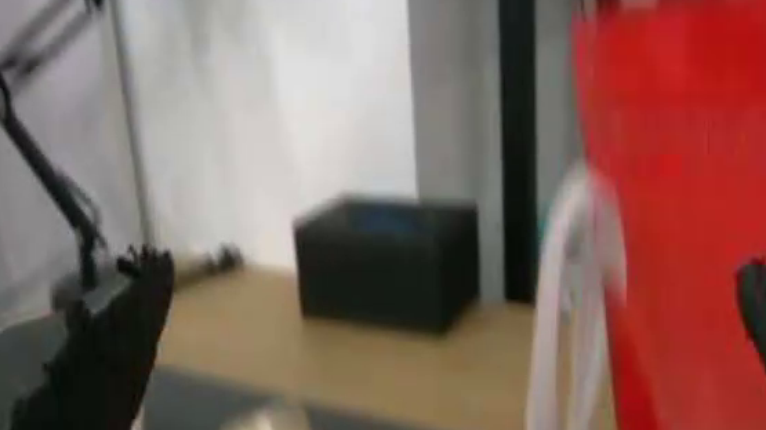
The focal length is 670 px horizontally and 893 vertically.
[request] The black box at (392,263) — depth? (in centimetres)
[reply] 78.2 centimetres
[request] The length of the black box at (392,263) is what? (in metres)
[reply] 0.229 metres
